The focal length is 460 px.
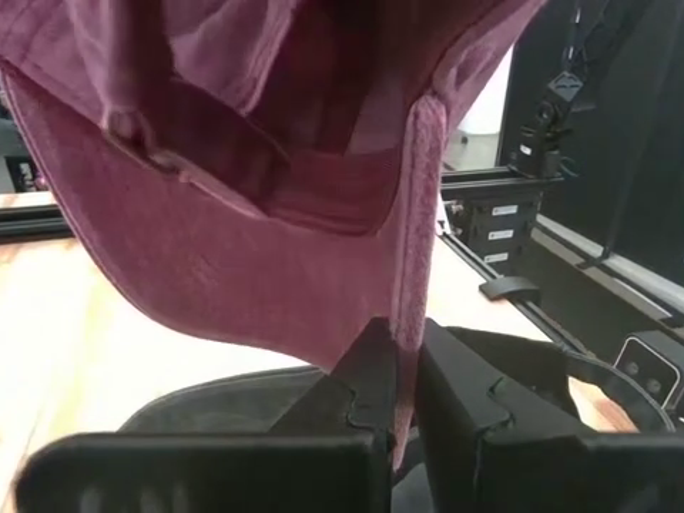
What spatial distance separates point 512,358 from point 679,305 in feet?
6.73

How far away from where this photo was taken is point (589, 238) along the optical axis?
239.7 cm

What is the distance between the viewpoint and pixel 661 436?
0.114ft

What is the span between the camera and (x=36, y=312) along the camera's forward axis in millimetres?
432

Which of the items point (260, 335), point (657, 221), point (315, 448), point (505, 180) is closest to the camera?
point (315, 448)

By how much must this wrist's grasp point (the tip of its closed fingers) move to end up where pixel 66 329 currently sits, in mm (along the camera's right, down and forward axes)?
(-255, 44, 301)

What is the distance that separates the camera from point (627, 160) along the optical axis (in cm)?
208.8

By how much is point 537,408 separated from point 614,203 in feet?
8.28

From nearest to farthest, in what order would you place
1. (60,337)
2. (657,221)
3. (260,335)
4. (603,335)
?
1. (260,335)
2. (60,337)
3. (603,335)
4. (657,221)

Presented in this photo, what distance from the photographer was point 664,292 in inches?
75.62

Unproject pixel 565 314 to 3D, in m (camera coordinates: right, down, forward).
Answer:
(0.928, 0.240, 1.872)

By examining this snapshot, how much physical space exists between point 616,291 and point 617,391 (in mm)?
2115

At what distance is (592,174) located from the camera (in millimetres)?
2306

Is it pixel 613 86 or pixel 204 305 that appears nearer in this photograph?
pixel 204 305

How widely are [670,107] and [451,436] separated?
2325 mm

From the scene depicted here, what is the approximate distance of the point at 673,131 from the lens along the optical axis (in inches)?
73.25

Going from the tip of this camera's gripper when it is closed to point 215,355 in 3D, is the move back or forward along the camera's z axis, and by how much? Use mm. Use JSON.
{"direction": "forward", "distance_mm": 270}

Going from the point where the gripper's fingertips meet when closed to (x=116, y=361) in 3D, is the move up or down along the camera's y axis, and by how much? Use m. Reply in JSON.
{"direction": "down", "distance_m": 0.063}

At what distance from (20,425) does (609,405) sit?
40.7cm

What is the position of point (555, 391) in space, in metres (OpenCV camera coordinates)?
(0.118, 0.075, 0.249)

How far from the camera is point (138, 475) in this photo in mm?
36

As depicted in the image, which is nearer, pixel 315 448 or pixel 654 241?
pixel 315 448

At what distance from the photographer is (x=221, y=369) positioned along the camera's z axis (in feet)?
1.19

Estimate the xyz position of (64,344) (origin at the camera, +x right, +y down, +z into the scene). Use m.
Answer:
(-0.231, 0.073, 0.392)

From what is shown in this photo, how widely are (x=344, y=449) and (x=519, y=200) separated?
0.74 metres

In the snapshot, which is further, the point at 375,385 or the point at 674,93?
the point at 674,93

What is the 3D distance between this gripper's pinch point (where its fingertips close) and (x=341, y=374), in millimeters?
37
